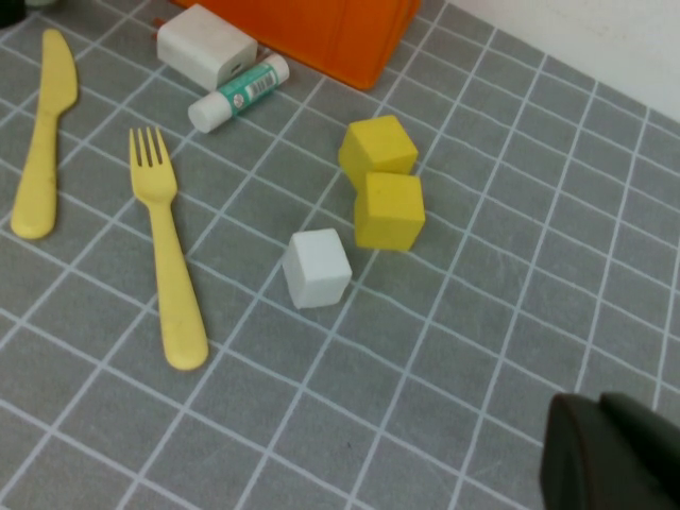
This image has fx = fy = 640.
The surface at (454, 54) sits 565 mm from the camera.
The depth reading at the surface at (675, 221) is 522 mm.
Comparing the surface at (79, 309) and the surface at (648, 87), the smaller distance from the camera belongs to the surface at (79, 309).
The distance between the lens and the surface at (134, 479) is 319 mm.
